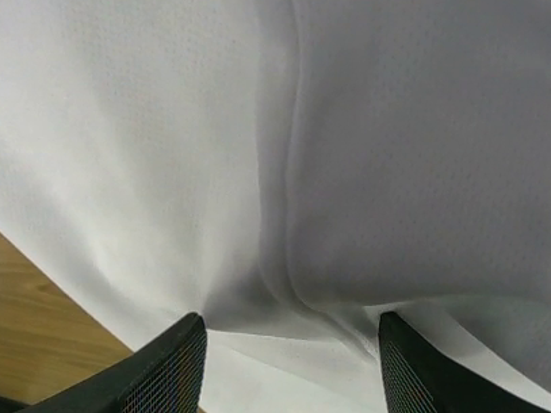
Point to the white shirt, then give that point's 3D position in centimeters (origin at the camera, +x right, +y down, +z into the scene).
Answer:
[443,129], at (3.1, -1.4, 9.9)

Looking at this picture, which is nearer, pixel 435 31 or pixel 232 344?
pixel 435 31

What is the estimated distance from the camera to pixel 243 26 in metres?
0.104

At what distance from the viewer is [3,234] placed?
0.197 metres

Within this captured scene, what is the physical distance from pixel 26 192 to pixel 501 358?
0.484ft

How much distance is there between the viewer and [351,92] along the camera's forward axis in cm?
10.2

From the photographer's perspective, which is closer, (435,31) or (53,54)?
(435,31)

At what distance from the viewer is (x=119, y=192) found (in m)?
0.153

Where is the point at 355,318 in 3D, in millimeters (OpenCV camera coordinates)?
(22, 30, 141)

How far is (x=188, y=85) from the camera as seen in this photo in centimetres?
11.7

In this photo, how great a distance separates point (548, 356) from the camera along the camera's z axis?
12.3cm

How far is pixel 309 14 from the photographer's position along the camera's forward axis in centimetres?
9.5

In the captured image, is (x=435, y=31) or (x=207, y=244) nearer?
(x=435, y=31)

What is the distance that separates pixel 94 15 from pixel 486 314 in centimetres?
11.0

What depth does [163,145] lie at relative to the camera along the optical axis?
13.3 centimetres

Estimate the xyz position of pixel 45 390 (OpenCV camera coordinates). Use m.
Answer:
(-0.155, 0.124, 0.356)

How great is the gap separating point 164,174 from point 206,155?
0.016 metres
